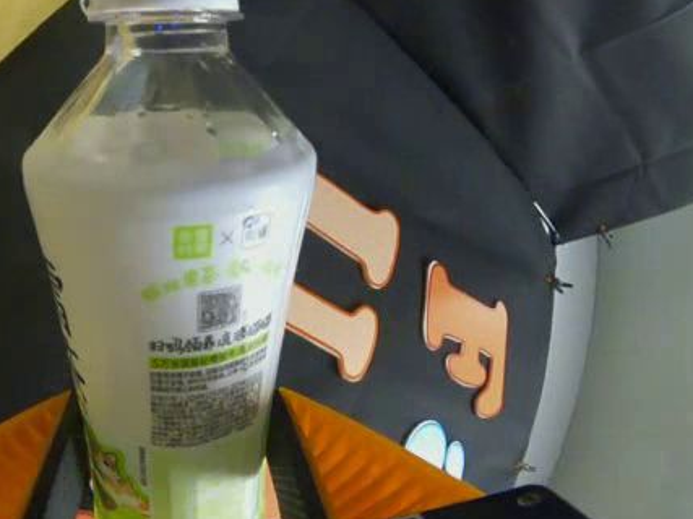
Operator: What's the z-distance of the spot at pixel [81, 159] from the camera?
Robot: 7.0 cm
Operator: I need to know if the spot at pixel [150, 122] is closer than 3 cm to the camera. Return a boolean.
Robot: false
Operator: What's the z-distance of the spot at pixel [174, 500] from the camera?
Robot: 11.1 cm
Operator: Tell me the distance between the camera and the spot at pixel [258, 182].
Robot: 7.8 cm
